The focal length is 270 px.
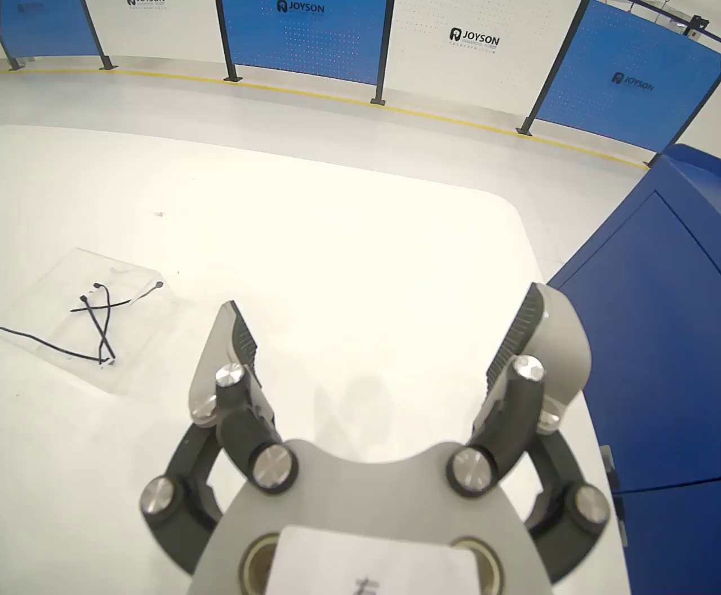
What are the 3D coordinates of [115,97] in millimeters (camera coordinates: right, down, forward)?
(-2225, -1658, 2145)

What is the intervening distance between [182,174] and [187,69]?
3.401 meters

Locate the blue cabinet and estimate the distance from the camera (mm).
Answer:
(648, 337), 256 mm

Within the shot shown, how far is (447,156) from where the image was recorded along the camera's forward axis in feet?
6.631

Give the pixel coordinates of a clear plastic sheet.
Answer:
(141, 349)

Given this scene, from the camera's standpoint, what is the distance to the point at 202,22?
7.321 ft

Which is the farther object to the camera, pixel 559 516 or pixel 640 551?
pixel 640 551

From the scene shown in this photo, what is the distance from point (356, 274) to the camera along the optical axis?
0.292m

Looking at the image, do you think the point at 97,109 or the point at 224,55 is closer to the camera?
the point at 97,109

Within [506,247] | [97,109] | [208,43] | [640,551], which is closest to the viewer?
[640,551]

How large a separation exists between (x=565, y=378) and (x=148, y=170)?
516 mm

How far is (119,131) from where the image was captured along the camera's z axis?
1794 millimetres

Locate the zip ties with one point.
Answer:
[94, 311]

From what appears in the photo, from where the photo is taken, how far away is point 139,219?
307 millimetres

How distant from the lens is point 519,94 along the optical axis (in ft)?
7.676

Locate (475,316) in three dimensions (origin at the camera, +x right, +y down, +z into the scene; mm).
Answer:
(111, 31, 275)

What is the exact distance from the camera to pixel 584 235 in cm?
158.3

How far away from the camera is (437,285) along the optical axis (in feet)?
0.970

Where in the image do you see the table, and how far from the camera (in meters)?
[338,224], 0.340 meters

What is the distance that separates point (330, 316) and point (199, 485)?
18.8cm

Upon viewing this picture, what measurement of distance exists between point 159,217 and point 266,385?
10.22 inches
